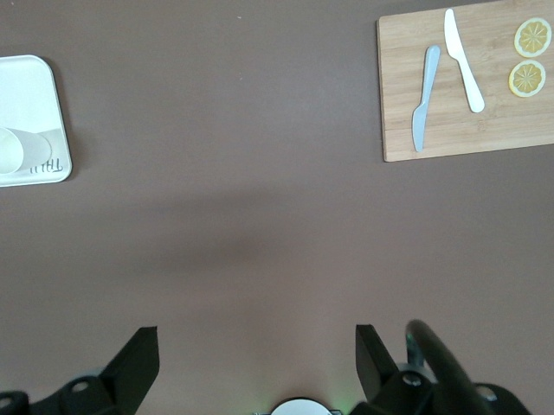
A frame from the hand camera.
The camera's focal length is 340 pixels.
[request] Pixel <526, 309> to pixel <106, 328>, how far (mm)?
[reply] Approx. 847 mm.
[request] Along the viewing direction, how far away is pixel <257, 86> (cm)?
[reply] Approx. 58.4 cm.
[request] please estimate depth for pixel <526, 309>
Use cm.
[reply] Approx. 65.7 cm.
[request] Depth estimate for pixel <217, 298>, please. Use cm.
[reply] Approx. 66.5 cm.
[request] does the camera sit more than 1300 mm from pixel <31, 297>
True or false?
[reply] False.
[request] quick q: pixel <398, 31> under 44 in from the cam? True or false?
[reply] True.
